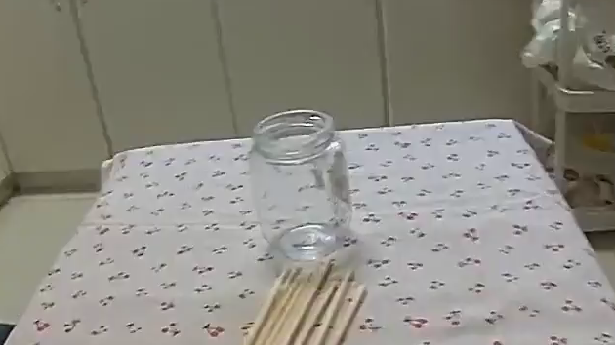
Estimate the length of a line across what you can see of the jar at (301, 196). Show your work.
Real span ~ 13.3 cm
Endpoints: (288, 111), (312, 260)
Apparent span = sqrt((312 - 288)**2 + (260 - 111)**2) = 151 px
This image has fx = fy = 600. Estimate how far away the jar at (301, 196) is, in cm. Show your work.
Distance from the camera = focal length * real span / apparent span = 600 * 13.3 / 151 = 52.8 cm
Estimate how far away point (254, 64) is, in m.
1.368
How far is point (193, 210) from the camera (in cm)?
63.7
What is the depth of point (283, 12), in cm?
128.1
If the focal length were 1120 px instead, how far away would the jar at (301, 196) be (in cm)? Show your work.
Distance from the camera = focal length * real span / apparent span = 1120 * 13.3 / 151 = 98.6 cm
